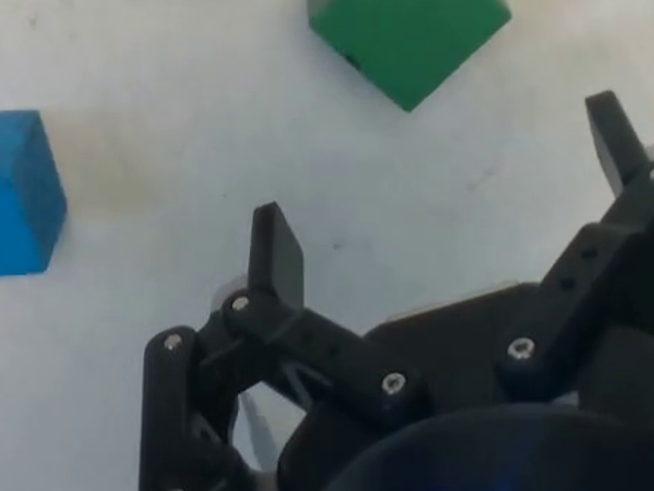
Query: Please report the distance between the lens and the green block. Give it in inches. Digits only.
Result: 12.1
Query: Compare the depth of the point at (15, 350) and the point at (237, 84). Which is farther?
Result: point at (15, 350)
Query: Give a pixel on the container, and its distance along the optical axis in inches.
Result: no container in view
